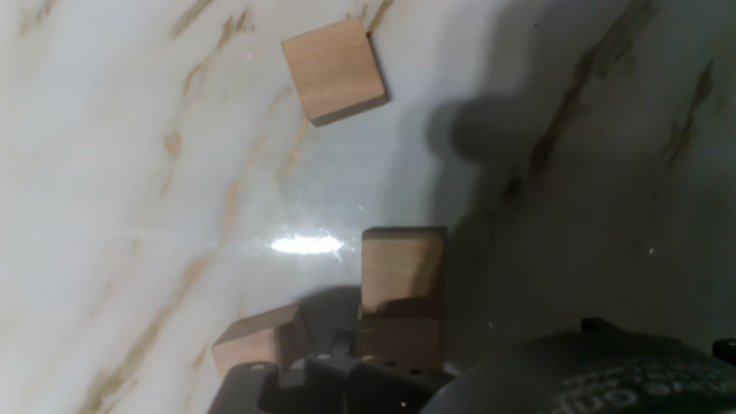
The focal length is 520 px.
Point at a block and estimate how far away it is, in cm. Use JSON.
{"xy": [334, 68], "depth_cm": 18.4}
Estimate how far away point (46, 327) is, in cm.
21.7
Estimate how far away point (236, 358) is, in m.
0.19
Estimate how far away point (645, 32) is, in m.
0.21
